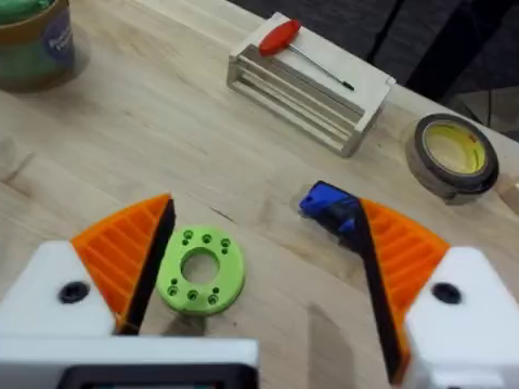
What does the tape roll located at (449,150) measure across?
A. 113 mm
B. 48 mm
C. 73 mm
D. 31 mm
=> A
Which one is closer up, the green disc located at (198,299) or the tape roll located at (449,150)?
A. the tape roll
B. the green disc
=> B
